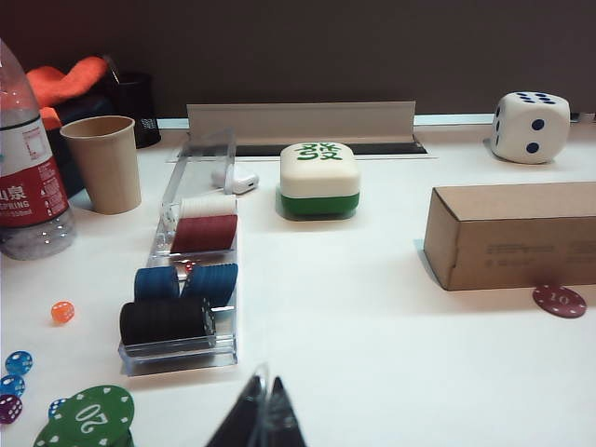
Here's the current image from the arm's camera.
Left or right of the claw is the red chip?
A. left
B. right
B
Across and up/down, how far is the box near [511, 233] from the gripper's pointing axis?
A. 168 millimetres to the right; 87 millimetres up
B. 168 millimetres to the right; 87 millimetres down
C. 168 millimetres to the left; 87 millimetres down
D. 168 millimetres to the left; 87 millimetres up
B
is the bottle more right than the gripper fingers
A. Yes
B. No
B
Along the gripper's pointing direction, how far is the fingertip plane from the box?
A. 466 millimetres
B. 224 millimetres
B
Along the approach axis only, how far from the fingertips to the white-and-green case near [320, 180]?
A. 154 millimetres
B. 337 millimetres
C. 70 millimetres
B
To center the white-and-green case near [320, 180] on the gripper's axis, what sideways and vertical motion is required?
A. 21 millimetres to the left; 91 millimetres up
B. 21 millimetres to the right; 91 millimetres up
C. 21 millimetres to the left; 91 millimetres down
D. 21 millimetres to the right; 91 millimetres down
D
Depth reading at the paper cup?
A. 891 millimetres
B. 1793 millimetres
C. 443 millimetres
C
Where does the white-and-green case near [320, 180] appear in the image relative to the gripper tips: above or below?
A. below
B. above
B
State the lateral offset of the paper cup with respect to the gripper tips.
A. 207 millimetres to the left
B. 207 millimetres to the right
A
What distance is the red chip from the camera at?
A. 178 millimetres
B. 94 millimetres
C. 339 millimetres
C
